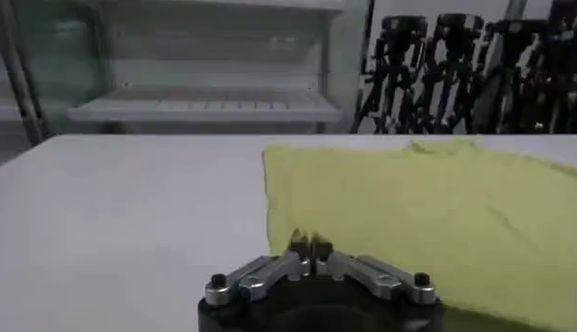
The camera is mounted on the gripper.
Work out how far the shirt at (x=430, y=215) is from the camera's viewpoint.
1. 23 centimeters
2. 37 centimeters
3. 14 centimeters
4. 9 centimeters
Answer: 2.
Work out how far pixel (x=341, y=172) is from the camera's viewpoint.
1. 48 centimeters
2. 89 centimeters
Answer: 1.
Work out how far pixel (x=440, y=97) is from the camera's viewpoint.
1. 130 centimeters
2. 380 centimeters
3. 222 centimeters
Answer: 1.
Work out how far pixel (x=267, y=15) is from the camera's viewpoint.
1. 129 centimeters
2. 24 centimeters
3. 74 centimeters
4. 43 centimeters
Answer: 1.
